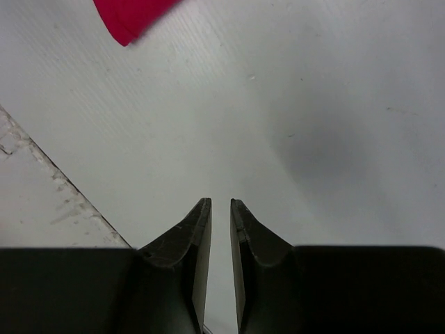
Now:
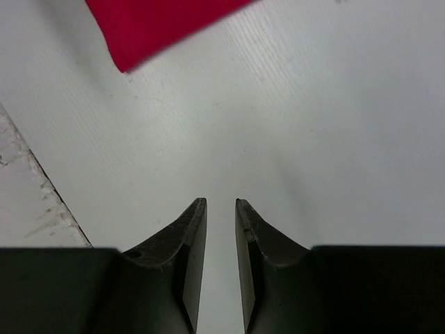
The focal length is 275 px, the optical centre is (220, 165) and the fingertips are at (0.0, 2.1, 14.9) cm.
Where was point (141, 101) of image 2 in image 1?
[144, 78]
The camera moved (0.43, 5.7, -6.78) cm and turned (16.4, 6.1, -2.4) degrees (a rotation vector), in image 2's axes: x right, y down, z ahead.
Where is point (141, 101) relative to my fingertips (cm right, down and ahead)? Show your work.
Same point in image 1: (144, 78)
Lens distortion: small
Corrected for the turn = (144, 78) rotated by (-16.4, -6.1, 2.4) degrees = (118, 154)
Disparity in y = 154 - 101 = 53 px
Pixels from centre = 154 - 165 = -11 px
Depth = (focal length × move down - pixels from centre × move ahead) / disparity = (275 × 5.7 - (-11) × (-6.78)) / 53 = (1567.5 - 74.58) / 53 = 1492.92 / 53 = 28.2 cm
Right of the camera = (x - centre x) × depth / focal length = (141 - 220) × 28.2 / 275 = -8.1 cm
Down from the camera = (y - centre y) × depth / focal length = (101 - 165) × 28.2 / 275 = -6.6 cm
Offset = (right, down, depth) - fingertips = (-8.1, -6.6, 28.2) - (0.0, 2.1, 14.9) = (-8.1, -8.7, 13.3) cm
Would the fingertips close on that exact spot? no
